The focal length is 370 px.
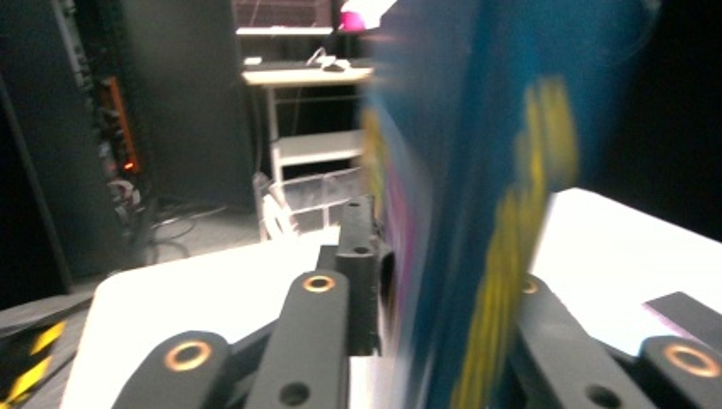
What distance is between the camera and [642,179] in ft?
4.53

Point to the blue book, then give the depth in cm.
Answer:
[484,195], 5.8 cm

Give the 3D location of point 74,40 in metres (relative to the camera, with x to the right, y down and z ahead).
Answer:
(-1.158, -0.664, 1.476)

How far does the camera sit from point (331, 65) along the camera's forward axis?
1558 mm

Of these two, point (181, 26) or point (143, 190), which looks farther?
point (143, 190)

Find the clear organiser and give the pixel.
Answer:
(310, 200)

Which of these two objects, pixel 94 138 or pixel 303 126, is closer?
pixel 94 138

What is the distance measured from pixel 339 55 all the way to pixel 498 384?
2.03 m

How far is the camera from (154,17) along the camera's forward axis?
4.971 feet

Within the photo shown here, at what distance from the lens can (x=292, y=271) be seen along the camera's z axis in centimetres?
47.0

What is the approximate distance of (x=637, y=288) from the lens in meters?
0.45

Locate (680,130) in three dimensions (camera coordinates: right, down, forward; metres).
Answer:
(1.086, -0.255, 1.250)

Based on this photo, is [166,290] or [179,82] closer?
[166,290]

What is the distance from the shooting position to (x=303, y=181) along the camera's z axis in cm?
41.7

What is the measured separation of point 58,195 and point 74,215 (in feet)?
0.29

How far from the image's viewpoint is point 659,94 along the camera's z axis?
1287 millimetres

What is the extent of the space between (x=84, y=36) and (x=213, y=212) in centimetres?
94.0

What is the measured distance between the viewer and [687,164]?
1.24 m

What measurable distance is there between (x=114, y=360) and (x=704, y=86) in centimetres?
165.3
